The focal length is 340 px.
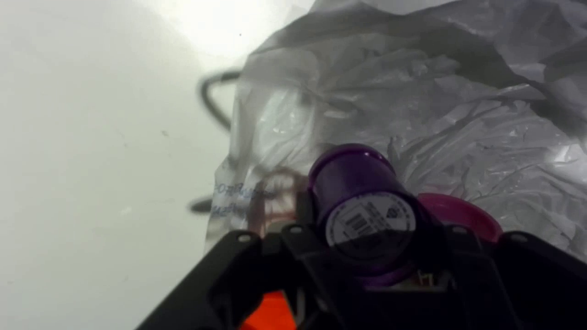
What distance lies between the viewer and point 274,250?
12.0 centimetres

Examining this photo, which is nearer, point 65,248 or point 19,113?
point 19,113

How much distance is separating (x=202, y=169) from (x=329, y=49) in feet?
0.362

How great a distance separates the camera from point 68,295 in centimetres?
26.3

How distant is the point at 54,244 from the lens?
0.245 metres

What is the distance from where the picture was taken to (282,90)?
0.173 m

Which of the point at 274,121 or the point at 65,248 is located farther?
the point at 65,248

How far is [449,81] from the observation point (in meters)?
0.180

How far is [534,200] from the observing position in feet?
0.694

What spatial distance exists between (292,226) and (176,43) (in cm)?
13.1

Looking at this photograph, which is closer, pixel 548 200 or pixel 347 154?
pixel 347 154

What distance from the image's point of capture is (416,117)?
190 mm

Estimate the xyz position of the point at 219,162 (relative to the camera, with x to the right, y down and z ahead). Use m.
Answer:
(-0.048, -0.002, 0.218)

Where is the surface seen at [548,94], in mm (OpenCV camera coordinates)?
(136, -39, 180)

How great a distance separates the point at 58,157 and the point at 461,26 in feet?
0.823

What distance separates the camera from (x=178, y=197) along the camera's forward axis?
22.8cm

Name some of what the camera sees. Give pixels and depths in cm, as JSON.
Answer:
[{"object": "round barcode label", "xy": [367, 224], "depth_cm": 13.1}, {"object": "purple tub", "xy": [360, 188], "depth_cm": 13.3}]

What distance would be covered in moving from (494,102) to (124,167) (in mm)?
228
